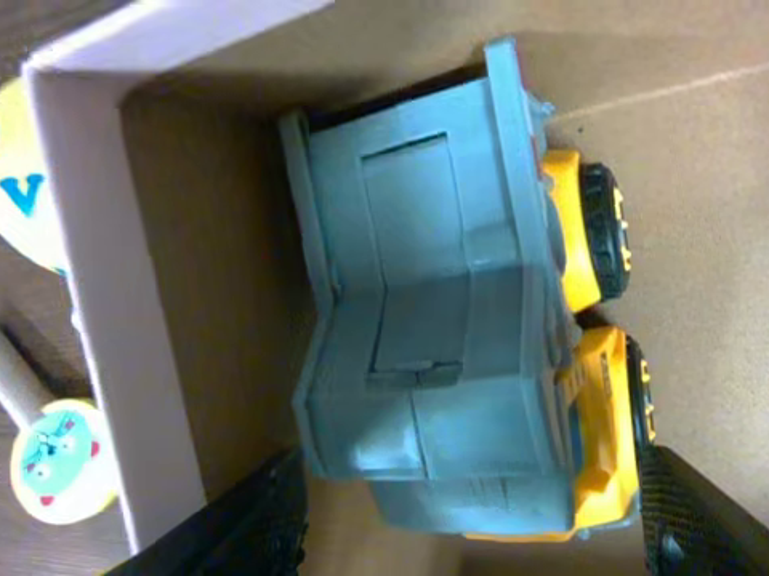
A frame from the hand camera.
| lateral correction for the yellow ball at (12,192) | 4.7 inches to the left. |
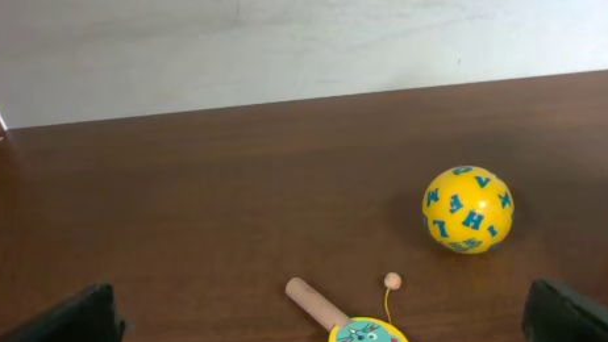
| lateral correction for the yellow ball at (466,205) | 3.8 inches to the right. |
